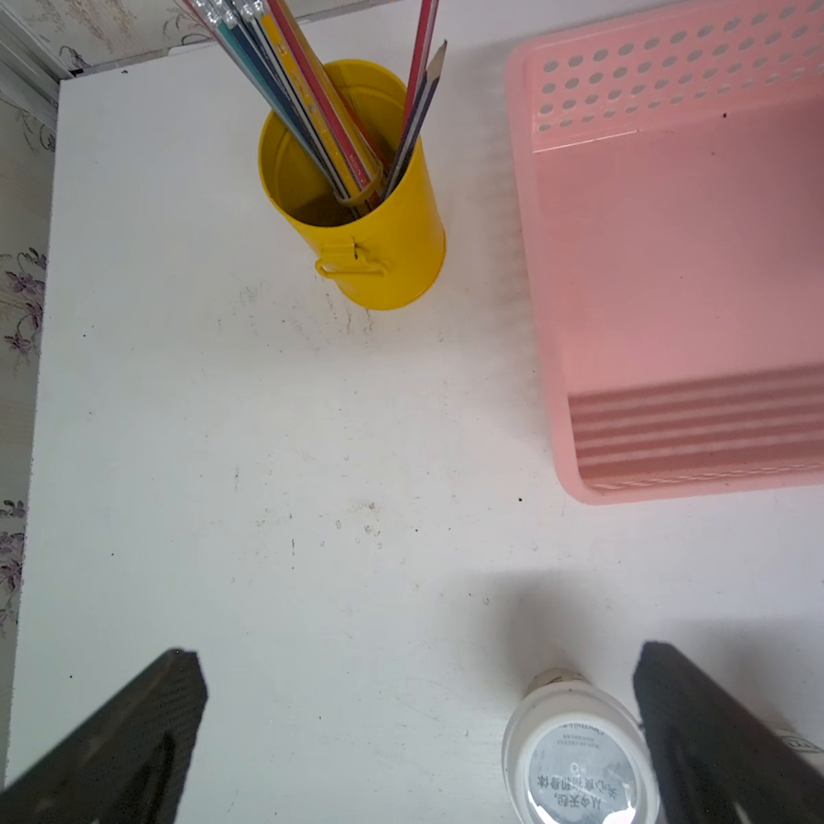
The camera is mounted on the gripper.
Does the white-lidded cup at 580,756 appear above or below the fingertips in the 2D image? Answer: Below.
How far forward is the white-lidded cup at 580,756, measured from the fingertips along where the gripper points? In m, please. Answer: 0.060 meters.
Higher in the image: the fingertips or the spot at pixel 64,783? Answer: The fingertips.
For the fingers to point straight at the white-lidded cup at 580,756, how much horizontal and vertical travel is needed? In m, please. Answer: Right: 0.074 meters, down: 0.144 meters.
